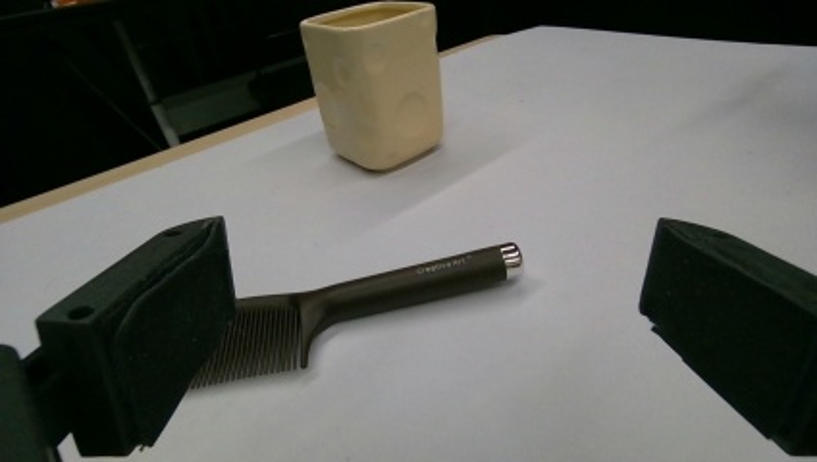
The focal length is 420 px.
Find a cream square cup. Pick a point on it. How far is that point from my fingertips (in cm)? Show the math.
Where the fingertips would meet: pixel (445, 238), depth ≈ 11.2 cm
Cream square cup: pixel (370, 43), depth ≈ 27.0 cm
Ahead = object depth − fingertip depth = 27.0 − 11.2 = 15.8 cm
Right of the fingertips ≈ -3.4 cm
Down from the fingertips ≈ -12.4 cm
Total distance = √(ahead² + right² + down²) = √(15.8² + (-3.4)² + (-12.4)²) = 20.4 cm
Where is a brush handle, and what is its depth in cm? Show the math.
Location: (449, 276)
Opposite edges: (304, 315), (521, 254)
Size in the image = √((521 − 304)² + (315 − 254)²) = 225 px
Real size ≈ 11.2 cm
Distance from the camera = focal length × real size / size in the image = 420 × 11.2 / 225 = 20.9 cm
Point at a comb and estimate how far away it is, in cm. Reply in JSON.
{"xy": [280, 322], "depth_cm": 20.2}
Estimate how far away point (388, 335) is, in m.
0.202
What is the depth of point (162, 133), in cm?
150.3
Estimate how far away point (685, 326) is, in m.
0.080
